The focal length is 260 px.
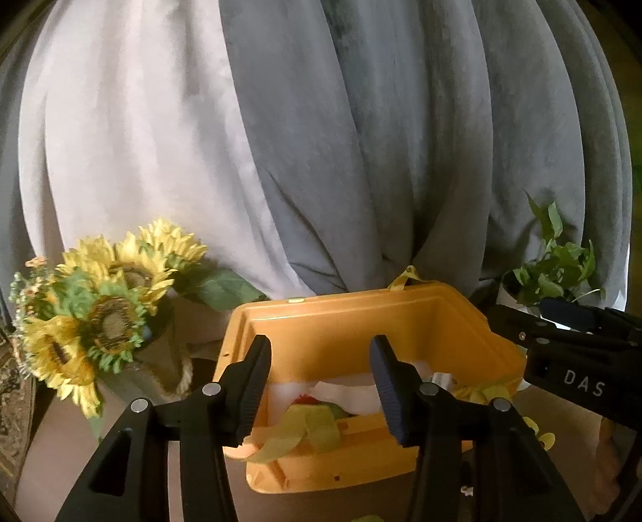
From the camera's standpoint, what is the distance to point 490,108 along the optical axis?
0.226m

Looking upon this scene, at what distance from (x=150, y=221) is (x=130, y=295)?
7.67 inches

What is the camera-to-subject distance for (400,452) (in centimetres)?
20.0

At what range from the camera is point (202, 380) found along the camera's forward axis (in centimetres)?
35.7

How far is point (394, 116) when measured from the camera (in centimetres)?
27.3

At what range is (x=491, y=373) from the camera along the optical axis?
0.682ft

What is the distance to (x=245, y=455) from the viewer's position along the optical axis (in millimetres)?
142

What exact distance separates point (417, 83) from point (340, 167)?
19.2 centimetres

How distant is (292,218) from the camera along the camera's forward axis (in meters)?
0.390

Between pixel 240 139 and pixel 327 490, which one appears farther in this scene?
pixel 240 139

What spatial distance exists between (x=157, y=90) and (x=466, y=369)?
0.521 m

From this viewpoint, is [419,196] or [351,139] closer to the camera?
[351,139]

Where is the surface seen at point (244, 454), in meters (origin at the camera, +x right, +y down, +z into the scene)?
(-0.057, 0.142, 0.142)

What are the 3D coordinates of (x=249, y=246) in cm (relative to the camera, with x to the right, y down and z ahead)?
(-9.6, -2.0, 33.6)

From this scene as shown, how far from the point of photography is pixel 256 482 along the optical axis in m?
0.188

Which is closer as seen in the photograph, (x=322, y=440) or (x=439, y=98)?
(x=322, y=440)

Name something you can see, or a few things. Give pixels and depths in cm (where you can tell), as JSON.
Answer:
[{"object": "white cloth", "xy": [344, 392], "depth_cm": 25.5}, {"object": "orange bin", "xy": [352, 326], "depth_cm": 32.3}, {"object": "yellow-green ribbon", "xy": [307, 426], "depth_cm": 14.1}, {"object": "wooden table", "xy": [66, 451]}]

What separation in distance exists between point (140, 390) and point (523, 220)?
0.590 metres
